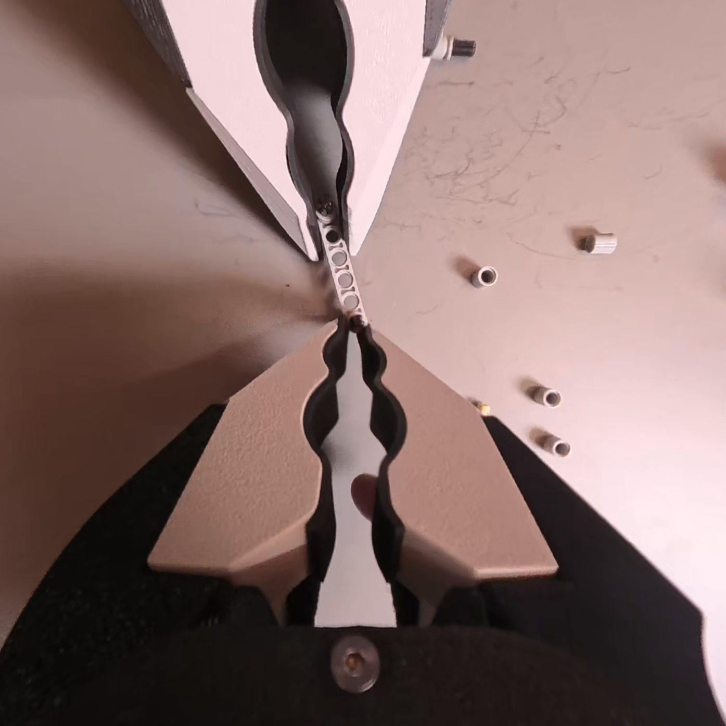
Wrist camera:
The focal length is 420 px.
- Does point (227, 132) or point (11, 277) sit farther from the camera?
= point (11, 277)
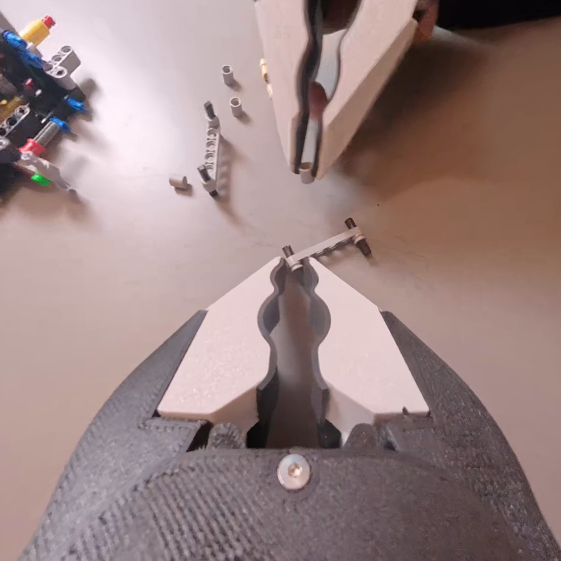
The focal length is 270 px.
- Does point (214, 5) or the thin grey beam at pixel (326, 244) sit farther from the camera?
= point (214, 5)
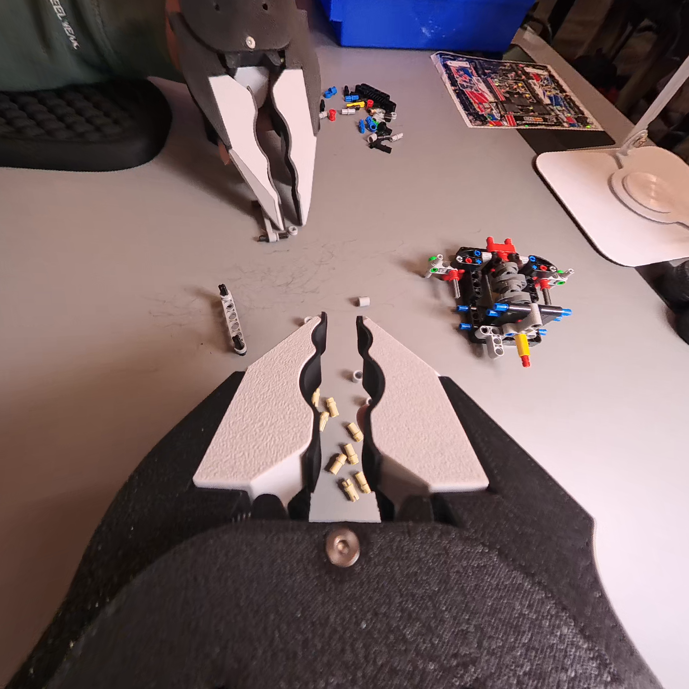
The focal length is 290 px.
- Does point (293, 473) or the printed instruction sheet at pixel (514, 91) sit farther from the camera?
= printed instruction sheet at pixel (514, 91)
